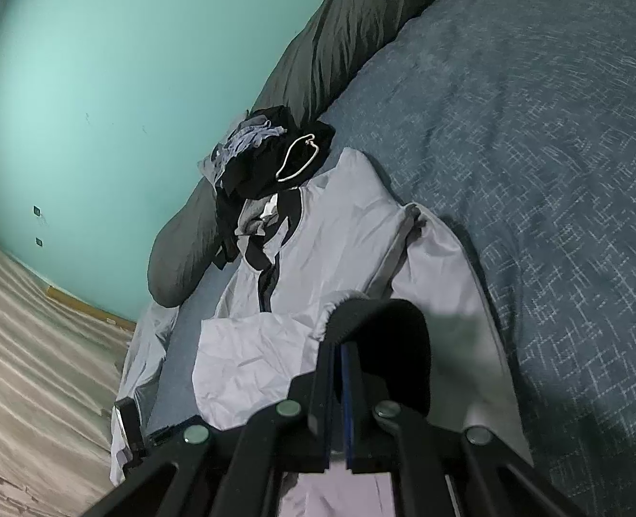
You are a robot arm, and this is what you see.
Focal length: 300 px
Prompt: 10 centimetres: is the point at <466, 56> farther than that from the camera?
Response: Yes

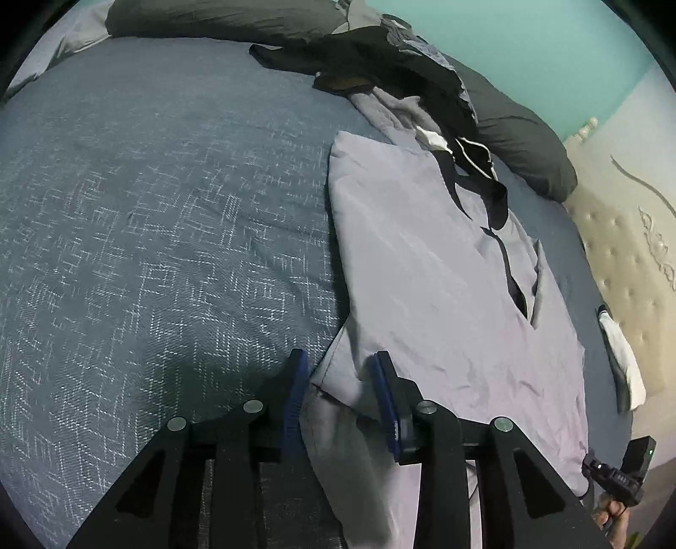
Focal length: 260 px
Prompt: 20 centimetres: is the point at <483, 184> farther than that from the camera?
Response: Yes

